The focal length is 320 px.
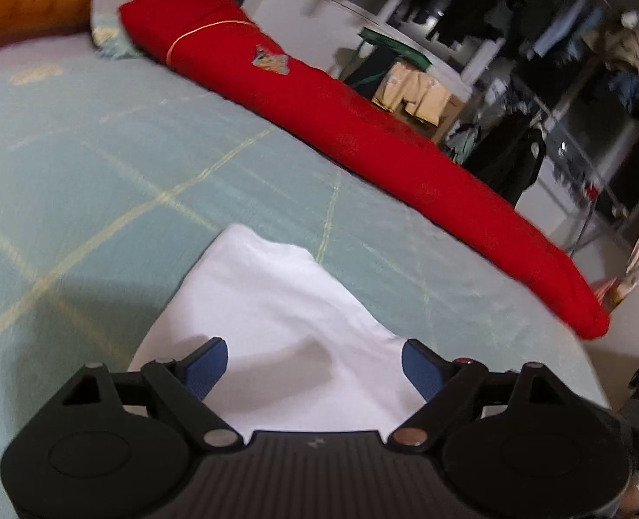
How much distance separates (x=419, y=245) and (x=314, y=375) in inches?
15.50

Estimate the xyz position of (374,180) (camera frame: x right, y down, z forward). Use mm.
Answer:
(110, -158, 623)

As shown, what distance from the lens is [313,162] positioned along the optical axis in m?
0.547

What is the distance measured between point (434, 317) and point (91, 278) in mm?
366

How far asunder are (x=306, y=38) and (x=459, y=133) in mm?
1094

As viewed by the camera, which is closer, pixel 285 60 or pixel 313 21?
pixel 285 60

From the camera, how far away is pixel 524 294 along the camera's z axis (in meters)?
0.697

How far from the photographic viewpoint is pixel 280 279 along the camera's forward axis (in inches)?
9.16

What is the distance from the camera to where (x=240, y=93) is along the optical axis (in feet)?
1.937

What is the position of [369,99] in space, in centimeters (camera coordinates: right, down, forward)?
(23.1, -73.9, 133.6)

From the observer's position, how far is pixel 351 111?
2.088ft

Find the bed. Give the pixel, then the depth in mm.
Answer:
[103,157], 255 mm

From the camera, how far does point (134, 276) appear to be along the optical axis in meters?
0.187

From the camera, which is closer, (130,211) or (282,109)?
(130,211)

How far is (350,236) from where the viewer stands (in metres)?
0.417

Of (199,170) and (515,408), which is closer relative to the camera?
(515,408)

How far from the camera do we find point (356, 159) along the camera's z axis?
1.975ft

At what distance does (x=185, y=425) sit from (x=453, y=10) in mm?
2059
